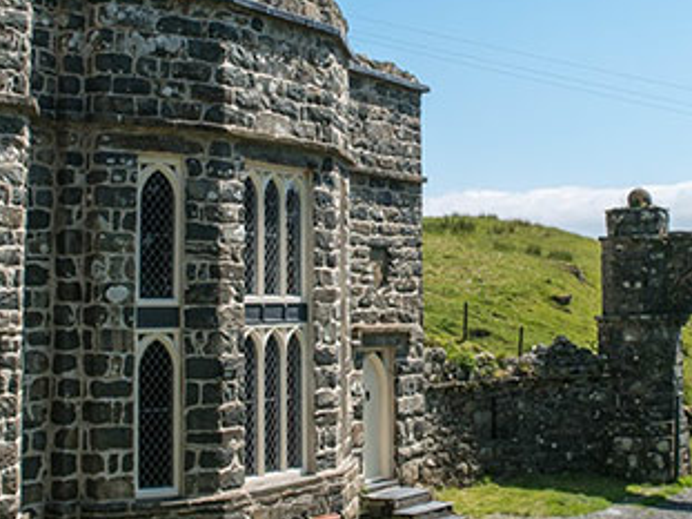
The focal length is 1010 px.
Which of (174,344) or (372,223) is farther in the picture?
(372,223)

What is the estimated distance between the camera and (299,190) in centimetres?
1576

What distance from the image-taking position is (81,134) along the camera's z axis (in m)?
13.4

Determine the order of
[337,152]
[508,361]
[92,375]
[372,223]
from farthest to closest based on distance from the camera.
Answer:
[508,361] > [372,223] > [337,152] > [92,375]

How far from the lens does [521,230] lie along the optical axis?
53305 mm

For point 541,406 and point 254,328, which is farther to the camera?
point 541,406

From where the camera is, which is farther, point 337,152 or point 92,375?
point 337,152

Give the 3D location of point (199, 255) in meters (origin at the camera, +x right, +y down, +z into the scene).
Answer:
(-2.00, -0.08, 13.88)

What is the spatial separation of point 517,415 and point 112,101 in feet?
43.6

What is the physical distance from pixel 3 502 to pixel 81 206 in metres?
3.77

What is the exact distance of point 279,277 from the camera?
50.6 ft

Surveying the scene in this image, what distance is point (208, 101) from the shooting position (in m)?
13.9

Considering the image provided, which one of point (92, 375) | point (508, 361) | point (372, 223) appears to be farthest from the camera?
point (508, 361)

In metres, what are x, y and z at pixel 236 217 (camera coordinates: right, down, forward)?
(-1.52, -0.61, 14.18)

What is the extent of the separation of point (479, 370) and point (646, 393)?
12.8ft

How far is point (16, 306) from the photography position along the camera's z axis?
40.6 feet

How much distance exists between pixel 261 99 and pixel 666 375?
1303 centimetres

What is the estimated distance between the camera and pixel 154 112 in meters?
13.6

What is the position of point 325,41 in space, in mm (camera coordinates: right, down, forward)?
(-320, -3521, 16059)

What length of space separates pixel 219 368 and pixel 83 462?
208 centimetres

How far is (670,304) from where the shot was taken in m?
23.1

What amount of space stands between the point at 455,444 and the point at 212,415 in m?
9.44

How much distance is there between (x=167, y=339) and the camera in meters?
13.9
